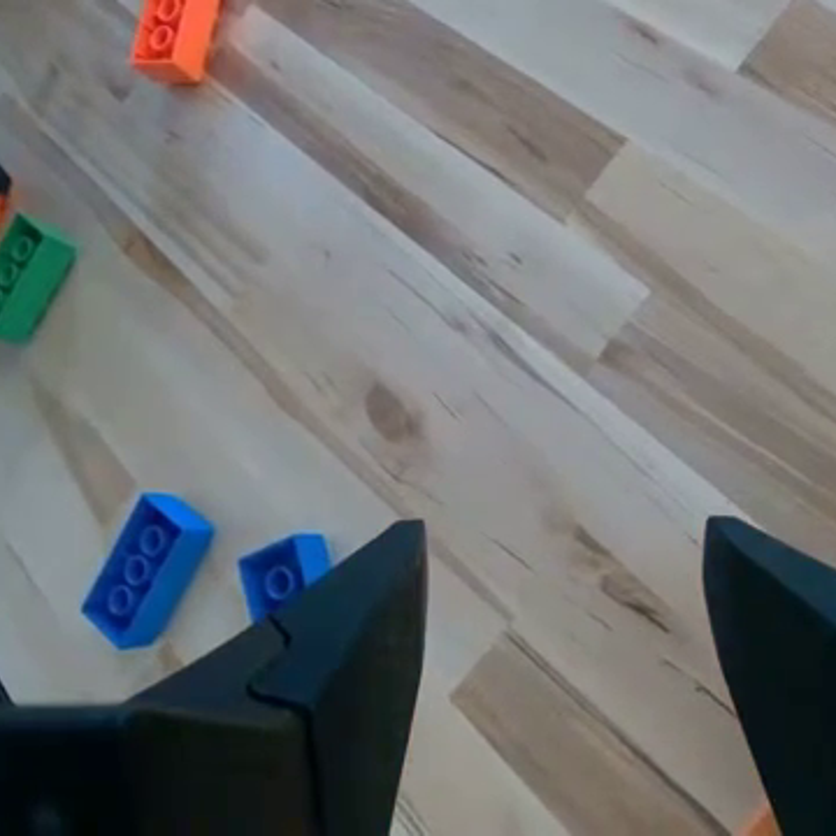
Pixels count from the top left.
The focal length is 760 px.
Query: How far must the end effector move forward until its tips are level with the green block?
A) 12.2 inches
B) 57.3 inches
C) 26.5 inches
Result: A
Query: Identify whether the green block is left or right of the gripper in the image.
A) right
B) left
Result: B
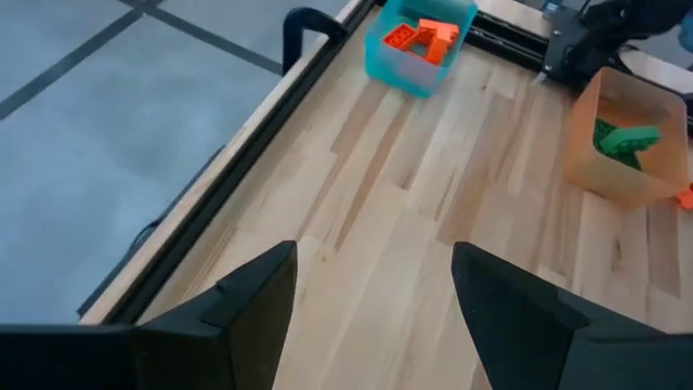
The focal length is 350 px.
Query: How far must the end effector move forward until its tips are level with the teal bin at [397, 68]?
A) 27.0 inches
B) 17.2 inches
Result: B
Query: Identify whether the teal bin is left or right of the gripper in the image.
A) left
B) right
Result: B
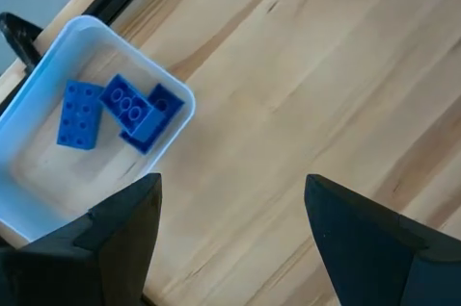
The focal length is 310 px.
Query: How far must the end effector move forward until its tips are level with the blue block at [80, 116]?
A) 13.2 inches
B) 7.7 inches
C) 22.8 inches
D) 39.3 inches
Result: B
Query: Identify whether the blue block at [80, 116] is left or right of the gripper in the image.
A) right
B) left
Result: B
